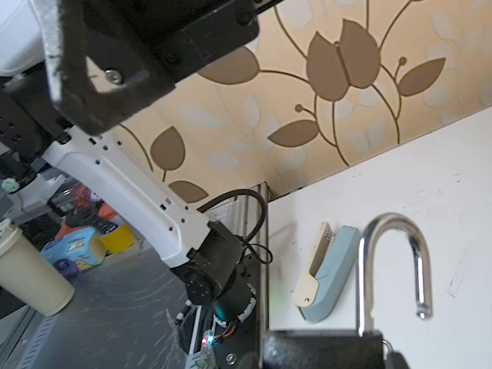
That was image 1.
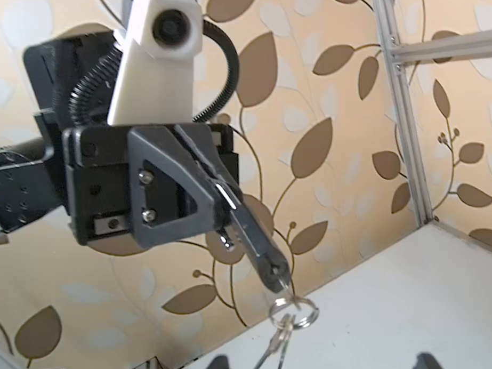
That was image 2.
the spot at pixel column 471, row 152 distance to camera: 68.1 centimeters
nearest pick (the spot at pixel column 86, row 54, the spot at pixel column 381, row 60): the spot at pixel column 86, row 54
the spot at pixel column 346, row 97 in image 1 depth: 72.6 centimeters
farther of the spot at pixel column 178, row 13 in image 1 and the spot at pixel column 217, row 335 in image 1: the spot at pixel column 217, row 335 in image 1
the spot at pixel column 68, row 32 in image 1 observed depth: 12.7 centimeters
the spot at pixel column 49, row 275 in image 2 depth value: 76.9 centimeters
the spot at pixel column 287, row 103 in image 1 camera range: 74.2 centimeters
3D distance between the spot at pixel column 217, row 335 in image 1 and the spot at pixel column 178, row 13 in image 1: 47.0 centimeters
